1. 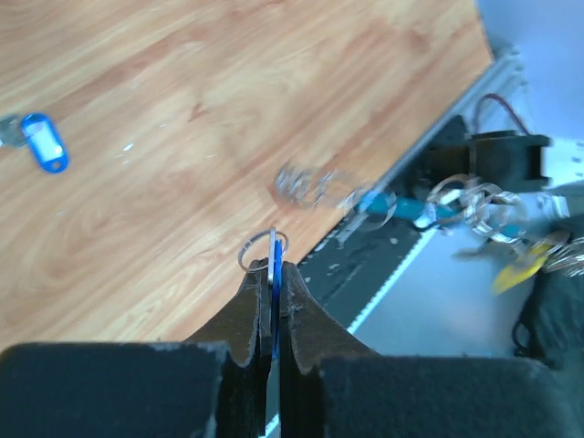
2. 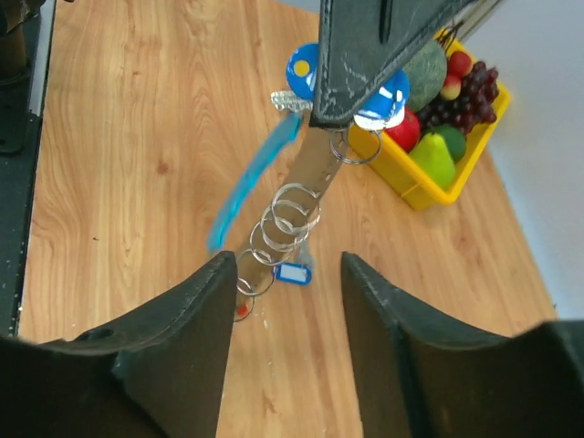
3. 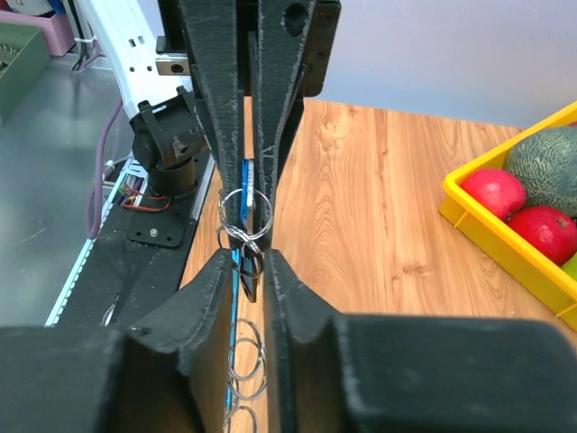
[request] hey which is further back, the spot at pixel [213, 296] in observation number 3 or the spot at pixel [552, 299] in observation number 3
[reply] the spot at pixel [552, 299] in observation number 3
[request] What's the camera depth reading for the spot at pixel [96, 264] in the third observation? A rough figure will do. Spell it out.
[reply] forty-four centimetres
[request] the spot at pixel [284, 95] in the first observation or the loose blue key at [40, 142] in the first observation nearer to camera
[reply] the loose blue key at [40, 142] in the first observation
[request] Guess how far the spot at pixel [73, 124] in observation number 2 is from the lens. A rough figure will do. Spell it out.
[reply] forty centimetres
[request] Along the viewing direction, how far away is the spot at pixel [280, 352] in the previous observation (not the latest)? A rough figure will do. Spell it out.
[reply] thirty-nine centimetres
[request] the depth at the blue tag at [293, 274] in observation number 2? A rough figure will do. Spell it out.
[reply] forty-three centimetres
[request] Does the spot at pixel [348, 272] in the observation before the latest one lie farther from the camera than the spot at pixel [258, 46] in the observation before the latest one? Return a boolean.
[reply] false
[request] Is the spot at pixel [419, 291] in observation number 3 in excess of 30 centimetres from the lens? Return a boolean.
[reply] true
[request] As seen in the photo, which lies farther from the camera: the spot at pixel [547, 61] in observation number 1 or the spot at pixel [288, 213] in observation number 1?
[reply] the spot at pixel [547, 61] in observation number 1
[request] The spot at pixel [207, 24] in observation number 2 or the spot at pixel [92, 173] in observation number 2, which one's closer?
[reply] the spot at pixel [92, 173] in observation number 2
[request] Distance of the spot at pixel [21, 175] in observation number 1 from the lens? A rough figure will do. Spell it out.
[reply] thirty centimetres
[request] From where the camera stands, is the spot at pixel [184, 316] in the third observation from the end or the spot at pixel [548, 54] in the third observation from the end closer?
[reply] the spot at pixel [184, 316] in the third observation from the end
